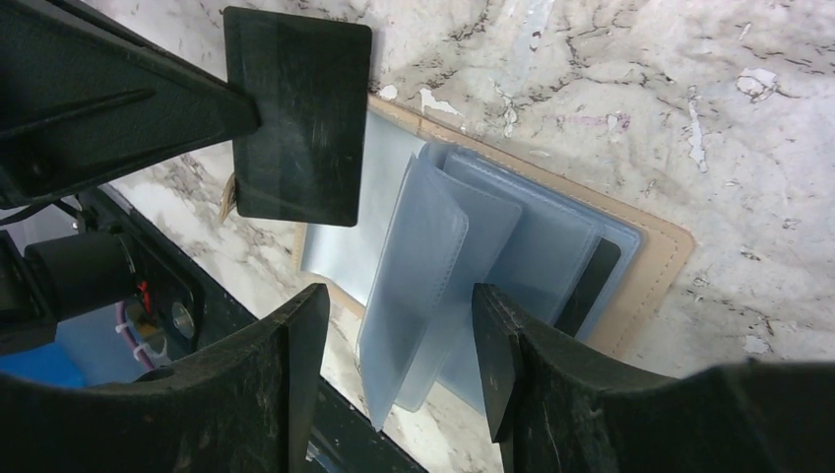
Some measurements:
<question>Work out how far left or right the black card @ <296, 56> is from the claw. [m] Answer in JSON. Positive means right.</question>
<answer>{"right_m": -0.040}</answer>
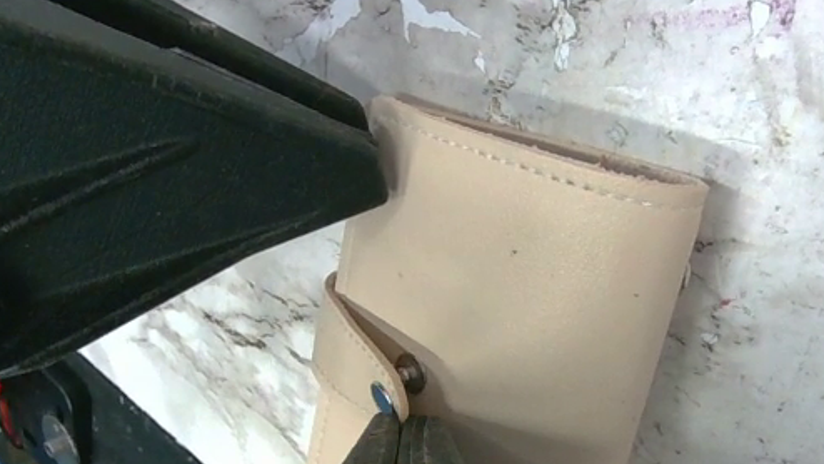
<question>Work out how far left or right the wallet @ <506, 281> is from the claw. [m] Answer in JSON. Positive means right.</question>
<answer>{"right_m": 0.019}</answer>
